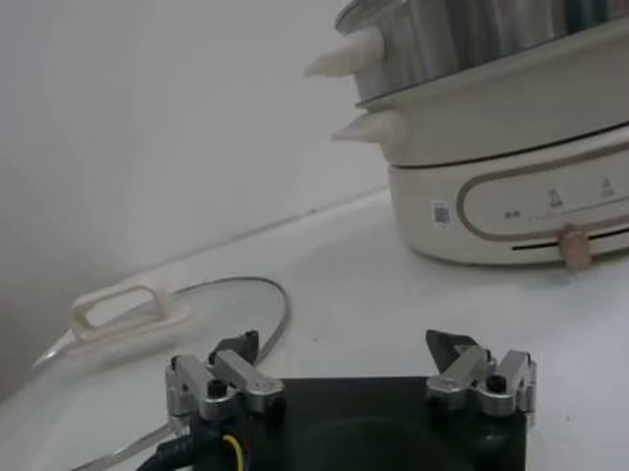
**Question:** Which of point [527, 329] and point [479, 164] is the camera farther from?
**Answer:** point [479, 164]

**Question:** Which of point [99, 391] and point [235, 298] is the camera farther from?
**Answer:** point [235, 298]

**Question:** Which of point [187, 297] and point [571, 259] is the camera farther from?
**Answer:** point [187, 297]

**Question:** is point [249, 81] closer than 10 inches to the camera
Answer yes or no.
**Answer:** no

